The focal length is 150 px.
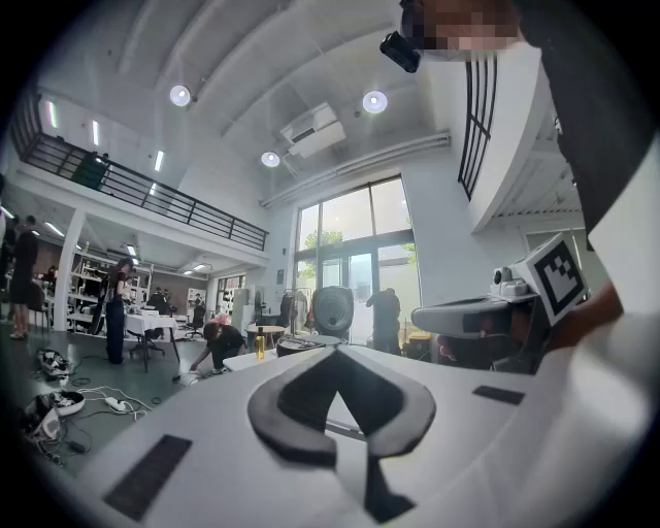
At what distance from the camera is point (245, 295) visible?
15.397 ft

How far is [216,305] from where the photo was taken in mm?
6212

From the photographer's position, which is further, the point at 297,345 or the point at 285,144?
the point at 285,144

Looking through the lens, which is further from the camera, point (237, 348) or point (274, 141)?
point (274, 141)

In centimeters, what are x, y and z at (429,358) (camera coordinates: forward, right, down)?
(215.4, 163.0, 153.9)

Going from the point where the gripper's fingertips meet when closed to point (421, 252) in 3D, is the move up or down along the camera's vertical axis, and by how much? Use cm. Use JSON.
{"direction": "up", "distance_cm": 36.3}

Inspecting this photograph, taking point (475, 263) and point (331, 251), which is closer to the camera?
point (475, 263)

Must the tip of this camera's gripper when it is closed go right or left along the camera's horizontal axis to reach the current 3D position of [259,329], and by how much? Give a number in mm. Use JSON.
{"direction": "left", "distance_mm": 473}

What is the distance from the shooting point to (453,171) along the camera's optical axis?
2684 mm

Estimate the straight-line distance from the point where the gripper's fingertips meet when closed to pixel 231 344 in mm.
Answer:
2453

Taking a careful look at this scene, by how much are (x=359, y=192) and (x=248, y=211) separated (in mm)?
3721

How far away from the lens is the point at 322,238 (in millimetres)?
4554

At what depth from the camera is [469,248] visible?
2.36 meters

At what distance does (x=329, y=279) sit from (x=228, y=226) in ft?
11.37

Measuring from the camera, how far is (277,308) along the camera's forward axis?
14.469ft

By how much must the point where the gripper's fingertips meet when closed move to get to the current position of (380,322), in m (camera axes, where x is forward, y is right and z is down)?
(2.127, 0.709, 0.784)

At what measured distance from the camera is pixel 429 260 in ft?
9.09

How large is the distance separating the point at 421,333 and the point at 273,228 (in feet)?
17.69

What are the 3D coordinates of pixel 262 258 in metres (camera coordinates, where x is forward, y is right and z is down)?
(4.968, -2.373, -0.305)

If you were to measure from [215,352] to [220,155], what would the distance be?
17.795 ft

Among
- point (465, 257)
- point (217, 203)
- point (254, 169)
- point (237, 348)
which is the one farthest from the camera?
point (254, 169)

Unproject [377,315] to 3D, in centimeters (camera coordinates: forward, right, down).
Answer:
(229.4, 69.6, 73.9)

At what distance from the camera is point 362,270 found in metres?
3.73

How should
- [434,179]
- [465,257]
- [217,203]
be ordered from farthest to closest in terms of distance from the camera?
[217,203]
[434,179]
[465,257]

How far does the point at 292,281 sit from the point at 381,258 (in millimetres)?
2662

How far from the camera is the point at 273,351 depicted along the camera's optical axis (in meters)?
1.02

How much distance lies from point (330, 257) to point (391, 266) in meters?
1.64
